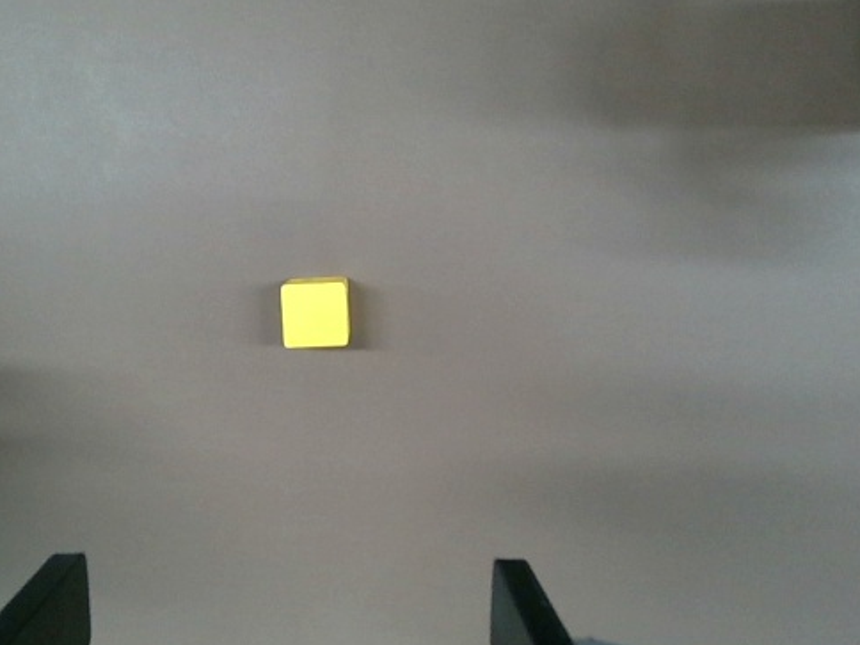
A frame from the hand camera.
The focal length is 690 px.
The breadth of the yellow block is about five centimetres.
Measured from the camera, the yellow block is fifty-three centimetres away.
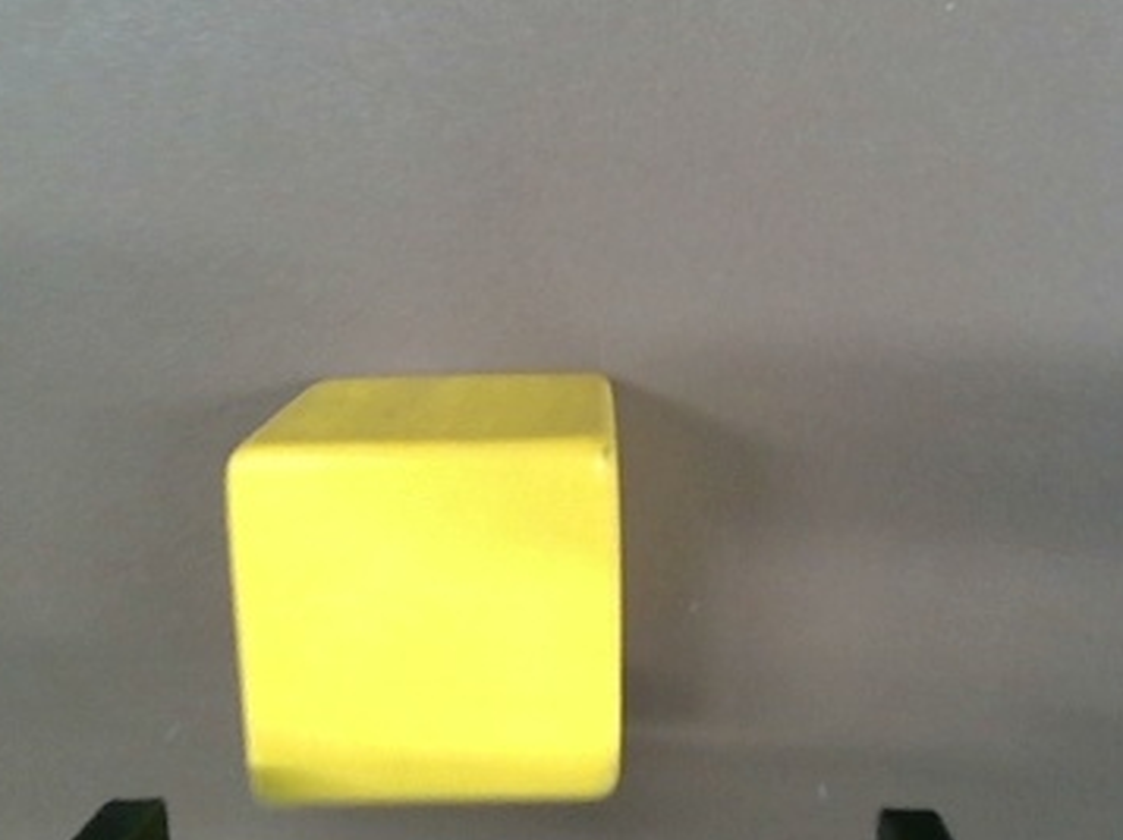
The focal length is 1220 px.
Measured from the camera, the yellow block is sixteen centimetres away.
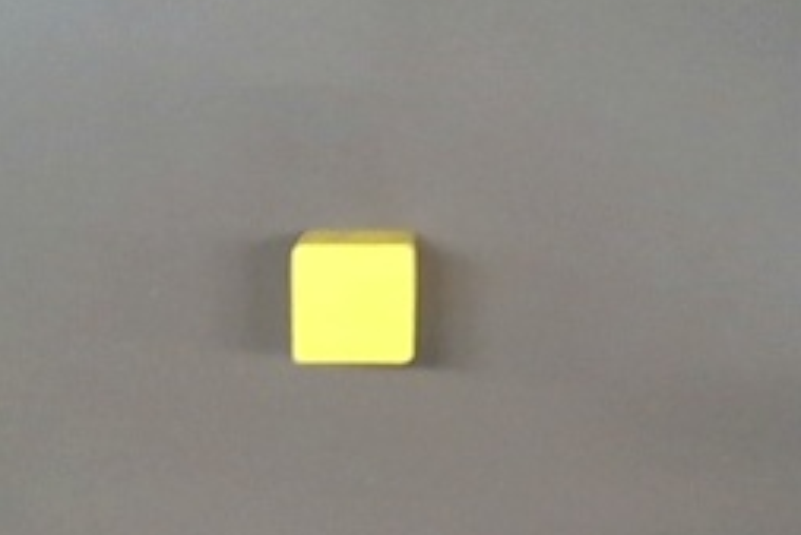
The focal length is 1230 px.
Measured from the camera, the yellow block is fifty centimetres away.
